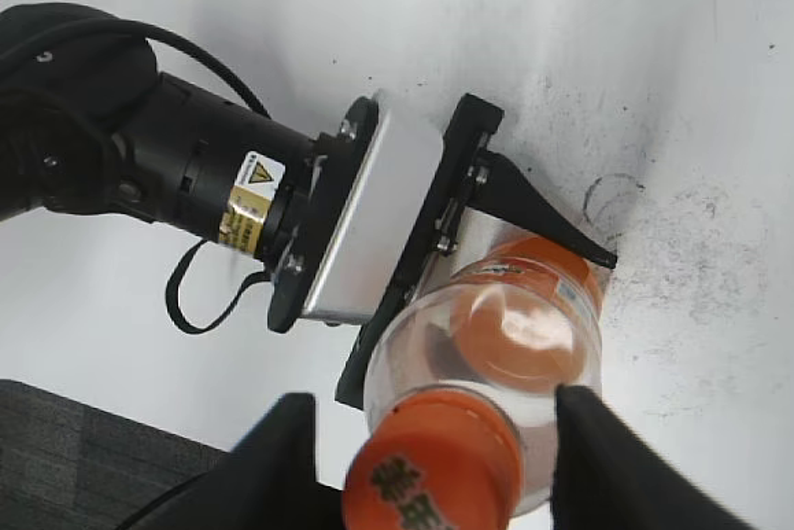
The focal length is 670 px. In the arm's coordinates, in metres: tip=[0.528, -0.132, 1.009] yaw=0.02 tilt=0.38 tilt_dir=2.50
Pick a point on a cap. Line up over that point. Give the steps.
Cap: pixel (432, 500)
Going straight down, the gripper lands at: (435, 443)
Offset right in the image ~ 0.005 m
Offset up in the image ~ -0.002 m
Image right, in the arm's axes = (cos(yaw), sin(yaw)) = (cos(0.02), sin(0.02)) = (1.000, 0.020)
Image up, in the arm's axes = (-sin(yaw), cos(yaw)) = (-0.020, 1.000)
Move = offset right * image right + offset up * image up = 0.005 * (1.000, 0.020) + (-0.002) * (-0.020, 1.000) = (0.005, -0.002) m
New position = tip + move = (0.528, -0.132) + (0.005, -0.002) = (0.533, -0.134) m
Distance to move = sqrt(0.005**2 + (-0.002)**2) = 0.005 m
Lined up before moving (within 0.02 m)? 0.005 < 0.02, so yes
